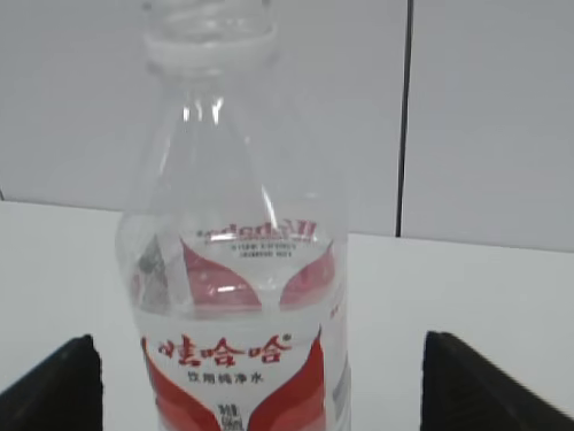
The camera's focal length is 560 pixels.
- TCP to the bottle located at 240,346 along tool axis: 2 centimetres.
